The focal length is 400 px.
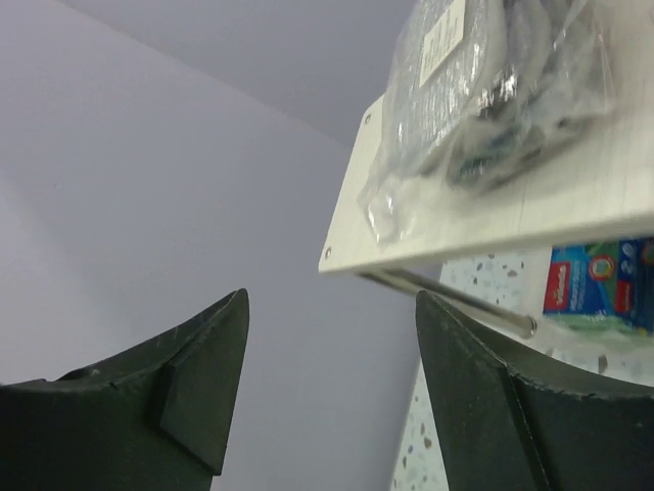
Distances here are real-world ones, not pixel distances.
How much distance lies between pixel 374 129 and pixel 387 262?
182 millimetres

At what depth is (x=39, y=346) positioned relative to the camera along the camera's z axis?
0.592 m

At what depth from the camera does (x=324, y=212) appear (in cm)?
78.0

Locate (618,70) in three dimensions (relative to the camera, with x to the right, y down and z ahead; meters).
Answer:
(0.115, -0.074, 0.161)

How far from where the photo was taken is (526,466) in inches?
2.61

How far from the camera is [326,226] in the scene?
2.554ft

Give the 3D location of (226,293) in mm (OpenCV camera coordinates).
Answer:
(-189, 71, 697)

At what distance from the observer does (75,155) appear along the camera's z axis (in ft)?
2.065

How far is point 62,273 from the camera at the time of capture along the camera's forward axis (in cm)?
61.1

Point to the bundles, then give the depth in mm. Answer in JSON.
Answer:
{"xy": [492, 93], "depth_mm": 160}

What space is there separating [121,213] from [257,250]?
22.8 centimetres

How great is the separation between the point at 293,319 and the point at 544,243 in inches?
23.53

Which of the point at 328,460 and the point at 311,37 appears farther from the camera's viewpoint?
the point at 328,460

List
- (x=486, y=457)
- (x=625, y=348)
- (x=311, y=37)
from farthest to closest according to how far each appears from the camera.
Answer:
(x=311, y=37) → (x=625, y=348) → (x=486, y=457)

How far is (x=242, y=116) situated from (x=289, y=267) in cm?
29.1

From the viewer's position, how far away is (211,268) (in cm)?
69.1

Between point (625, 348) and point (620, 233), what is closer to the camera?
point (620, 233)

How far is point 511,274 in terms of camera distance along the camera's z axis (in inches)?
25.20
